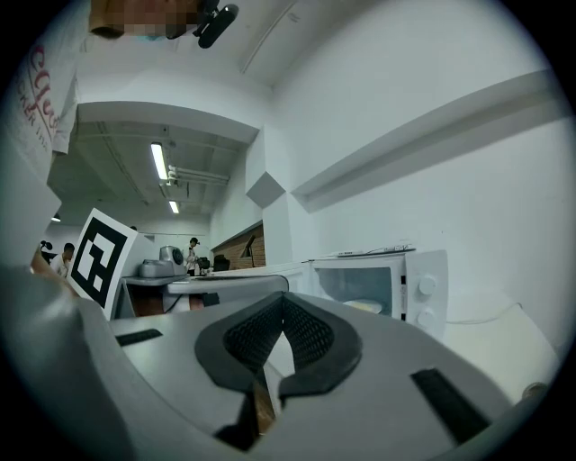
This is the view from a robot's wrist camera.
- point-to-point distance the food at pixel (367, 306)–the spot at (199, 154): 3.67m.
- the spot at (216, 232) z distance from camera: 3.97m.
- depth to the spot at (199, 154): 2.54m.
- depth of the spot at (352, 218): 0.76m.
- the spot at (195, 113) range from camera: 0.81m.
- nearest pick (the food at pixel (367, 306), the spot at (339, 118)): The food at pixel (367, 306).
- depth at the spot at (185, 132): 1.82m.
